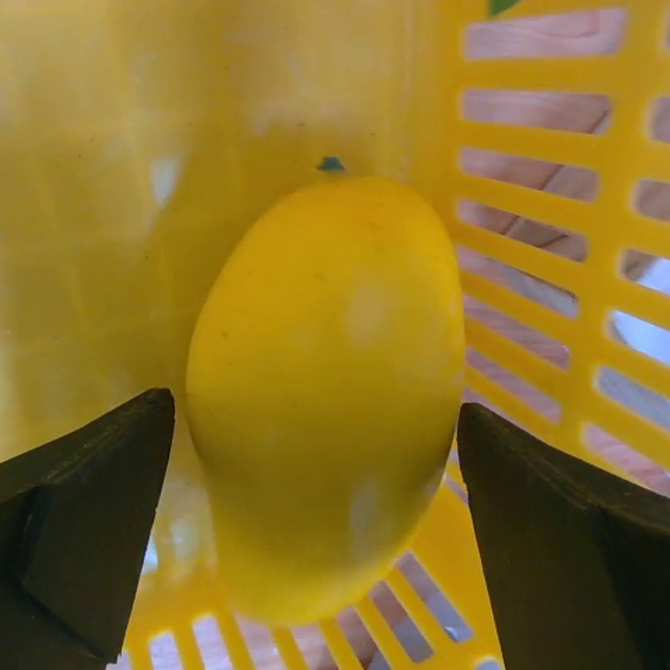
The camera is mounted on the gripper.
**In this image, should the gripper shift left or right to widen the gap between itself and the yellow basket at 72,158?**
right

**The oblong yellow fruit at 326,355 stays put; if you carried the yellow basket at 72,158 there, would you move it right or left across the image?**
right

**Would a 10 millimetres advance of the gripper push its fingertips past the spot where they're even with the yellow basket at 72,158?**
no

